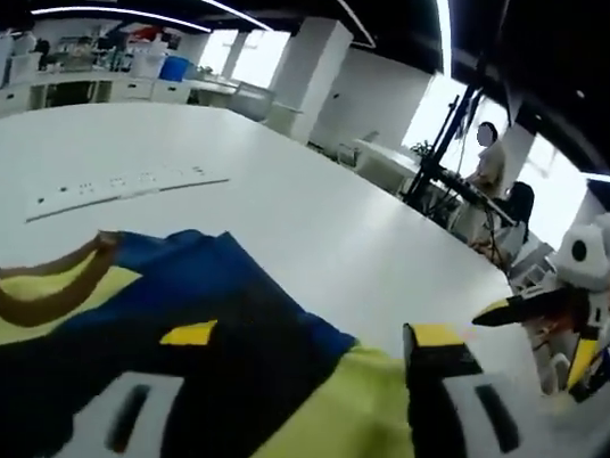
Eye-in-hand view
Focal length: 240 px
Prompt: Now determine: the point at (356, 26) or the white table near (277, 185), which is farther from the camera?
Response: point at (356, 26)

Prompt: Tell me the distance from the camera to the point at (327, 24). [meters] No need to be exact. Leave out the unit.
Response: 3.1

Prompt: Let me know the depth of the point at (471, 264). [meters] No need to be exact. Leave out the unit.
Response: 0.4

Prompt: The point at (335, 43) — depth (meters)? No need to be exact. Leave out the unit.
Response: 3.4

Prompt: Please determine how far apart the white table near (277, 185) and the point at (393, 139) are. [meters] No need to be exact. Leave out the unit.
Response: 4.7

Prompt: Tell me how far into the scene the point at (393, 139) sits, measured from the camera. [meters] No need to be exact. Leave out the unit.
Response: 4.3

